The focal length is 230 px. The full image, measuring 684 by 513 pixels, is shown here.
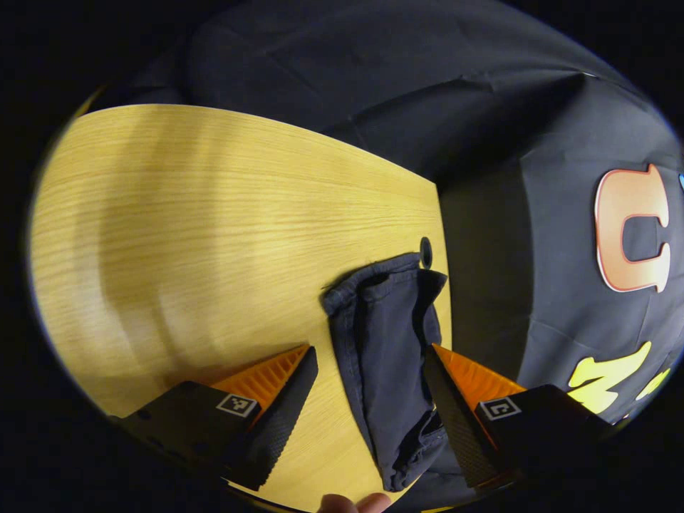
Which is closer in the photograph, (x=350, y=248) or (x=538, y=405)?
(x=538, y=405)

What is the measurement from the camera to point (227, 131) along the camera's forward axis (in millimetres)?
113

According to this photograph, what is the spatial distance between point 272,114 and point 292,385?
0.539 m

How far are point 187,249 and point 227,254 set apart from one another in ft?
0.082

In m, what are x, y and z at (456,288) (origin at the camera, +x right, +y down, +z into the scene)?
(0.237, 0.076, 0.428)

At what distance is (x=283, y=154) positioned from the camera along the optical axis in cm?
14.9

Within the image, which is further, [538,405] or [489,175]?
[489,175]

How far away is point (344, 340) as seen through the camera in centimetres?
17.0

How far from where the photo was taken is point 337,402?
166mm

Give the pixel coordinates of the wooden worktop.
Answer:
(194, 235)

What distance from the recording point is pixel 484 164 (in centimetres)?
33.8

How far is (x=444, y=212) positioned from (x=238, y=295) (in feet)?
1.403

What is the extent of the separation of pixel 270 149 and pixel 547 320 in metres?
0.515

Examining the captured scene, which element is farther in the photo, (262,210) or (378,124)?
(378,124)

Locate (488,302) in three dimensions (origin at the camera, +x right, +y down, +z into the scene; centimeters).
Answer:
(28.6, 10.4, 37.5)

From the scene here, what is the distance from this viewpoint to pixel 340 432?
160 mm

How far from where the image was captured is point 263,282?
13.4 centimetres

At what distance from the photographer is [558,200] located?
0.805 ft

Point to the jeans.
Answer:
(387, 356)
